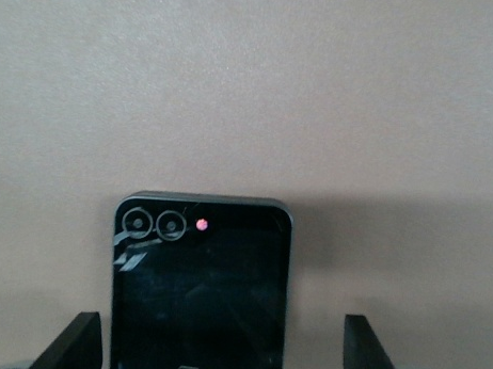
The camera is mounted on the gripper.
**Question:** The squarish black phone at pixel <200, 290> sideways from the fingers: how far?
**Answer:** Around 1.0 cm to the left.

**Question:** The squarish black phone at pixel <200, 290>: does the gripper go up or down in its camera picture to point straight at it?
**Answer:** Up, in the image.

